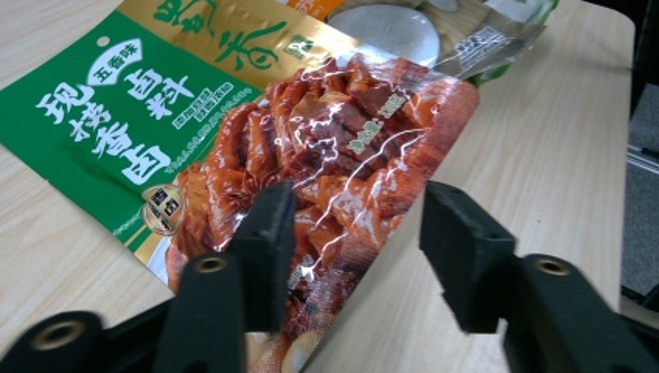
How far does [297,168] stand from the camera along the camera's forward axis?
158 millimetres

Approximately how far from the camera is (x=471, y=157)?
20.1 centimetres

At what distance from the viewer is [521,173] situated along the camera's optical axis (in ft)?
0.646

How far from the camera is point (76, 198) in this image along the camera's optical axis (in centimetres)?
16.8

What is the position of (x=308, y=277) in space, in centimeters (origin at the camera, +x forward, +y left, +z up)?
(14.2, 0.9, -3.8)

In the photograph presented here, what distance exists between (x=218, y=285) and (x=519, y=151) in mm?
204

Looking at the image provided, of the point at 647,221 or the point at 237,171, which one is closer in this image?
the point at 237,171

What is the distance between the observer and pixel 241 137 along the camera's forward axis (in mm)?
168

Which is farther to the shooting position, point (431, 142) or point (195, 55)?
point (195, 55)

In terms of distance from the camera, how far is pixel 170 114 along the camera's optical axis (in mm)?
181

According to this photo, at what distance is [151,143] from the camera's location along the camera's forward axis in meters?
0.174

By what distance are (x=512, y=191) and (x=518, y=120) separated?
0.063 metres

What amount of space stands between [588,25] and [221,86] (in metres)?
0.328

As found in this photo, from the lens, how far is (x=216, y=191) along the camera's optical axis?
0.514ft

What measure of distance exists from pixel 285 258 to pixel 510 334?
5.2 centimetres

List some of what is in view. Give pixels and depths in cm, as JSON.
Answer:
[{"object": "wooden worktop", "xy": [535, 131], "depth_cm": 21.8}, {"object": "green-and-gold Chinese-lettered foil snack pouch", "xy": [257, 126], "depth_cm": 17.0}]

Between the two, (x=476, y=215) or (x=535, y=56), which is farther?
(x=535, y=56)

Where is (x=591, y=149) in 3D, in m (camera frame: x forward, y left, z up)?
(0.211, -0.165, 0.023)
